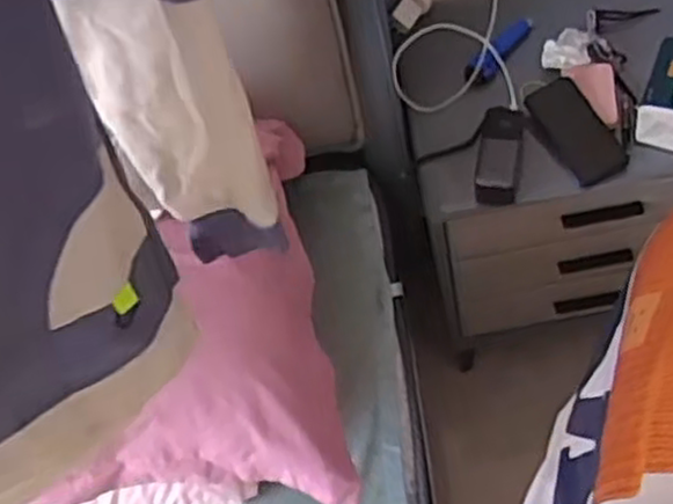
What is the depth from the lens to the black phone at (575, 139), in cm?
117.9
